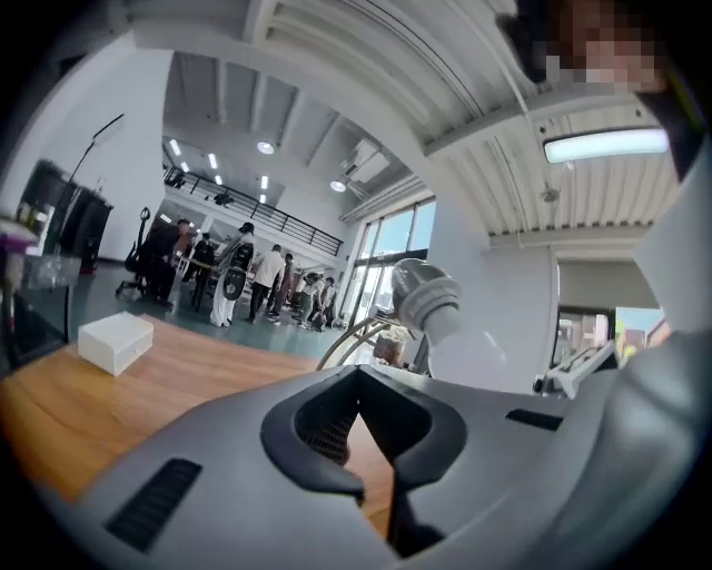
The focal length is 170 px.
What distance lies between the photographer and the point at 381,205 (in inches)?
225.66

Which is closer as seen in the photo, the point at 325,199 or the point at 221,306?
the point at 221,306

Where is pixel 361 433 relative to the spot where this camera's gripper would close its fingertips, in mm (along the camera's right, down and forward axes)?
(8, 443, 342)

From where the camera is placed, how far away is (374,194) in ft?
18.937

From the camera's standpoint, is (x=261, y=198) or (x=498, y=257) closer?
(x=498, y=257)

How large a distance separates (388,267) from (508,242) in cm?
324.4

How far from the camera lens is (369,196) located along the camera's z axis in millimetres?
6020

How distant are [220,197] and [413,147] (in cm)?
713.8

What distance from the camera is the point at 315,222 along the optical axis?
6805mm

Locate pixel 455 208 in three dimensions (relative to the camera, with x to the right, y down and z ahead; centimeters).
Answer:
(129.4, -98.7, 191.3)

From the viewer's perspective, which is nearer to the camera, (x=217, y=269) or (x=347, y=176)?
(x=217, y=269)

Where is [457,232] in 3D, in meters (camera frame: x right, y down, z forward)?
(2.112, -1.087, 3.130)

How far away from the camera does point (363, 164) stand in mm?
4545

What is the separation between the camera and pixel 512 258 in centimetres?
216.5

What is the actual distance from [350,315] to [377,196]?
13.828 feet

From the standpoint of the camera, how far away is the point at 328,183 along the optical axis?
22.051 ft

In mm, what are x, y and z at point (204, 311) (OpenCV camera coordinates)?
(-2559, 454, 2259)

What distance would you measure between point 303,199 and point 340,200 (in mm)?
1700

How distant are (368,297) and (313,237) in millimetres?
3542

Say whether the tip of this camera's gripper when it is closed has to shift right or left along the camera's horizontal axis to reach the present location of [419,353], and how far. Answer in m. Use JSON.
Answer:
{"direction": "right", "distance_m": 1.158}

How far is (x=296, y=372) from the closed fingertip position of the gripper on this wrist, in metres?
0.828

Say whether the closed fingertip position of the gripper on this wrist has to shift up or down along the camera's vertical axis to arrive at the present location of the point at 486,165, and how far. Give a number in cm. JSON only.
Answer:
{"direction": "up", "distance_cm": 136.3}

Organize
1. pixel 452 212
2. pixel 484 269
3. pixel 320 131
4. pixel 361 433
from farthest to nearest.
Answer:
pixel 320 131 > pixel 484 269 > pixel 452 212 > pixel 361 433

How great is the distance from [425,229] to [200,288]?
516.6cm

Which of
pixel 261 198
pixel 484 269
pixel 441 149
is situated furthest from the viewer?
pixel 261 198

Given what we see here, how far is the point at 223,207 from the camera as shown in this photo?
4.909 meters

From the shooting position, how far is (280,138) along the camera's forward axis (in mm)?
4923
